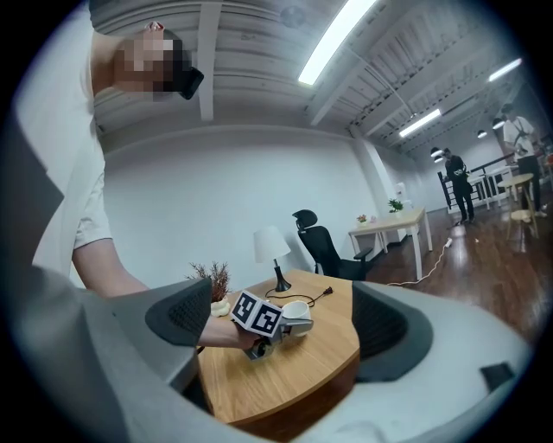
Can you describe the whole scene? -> A person in a white shirt, whose face is pixelated, leans over a wooden table with a white-shaded lamp, a plant and a black-and-white patterned cube on a handheld device. Behind the table are a black office chair and a light desk against a white wall. Farther off to the right, people stand on a dark wooden floor under long ceiling lights.
Is the spot at pixel [283, 149] nearer to the camera than the point @ [295, 309], or the other way round? -> the point @ [295, 309]
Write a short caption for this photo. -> A person reaches over a small wooden table holding a device with a black-and-white marker cube.
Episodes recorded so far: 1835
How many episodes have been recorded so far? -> 1835 episodes
The spot at pixel [258, 194] or the spot at pixel [385, 241]: which one is nearer the camera? -> the spot at pixel [258, 194]
Give me the range from the camera to the spot at pixel [256, 183]. -> 1.50 m
Say how far the spot at pixel [287, 297] is from the point @ [295, 309]. -> 0.25 m
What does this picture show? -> A fisheye view of a bright room shows a person in a white shirt working at a wooden table with a lamp and a plant on it, while other people stand in the background.
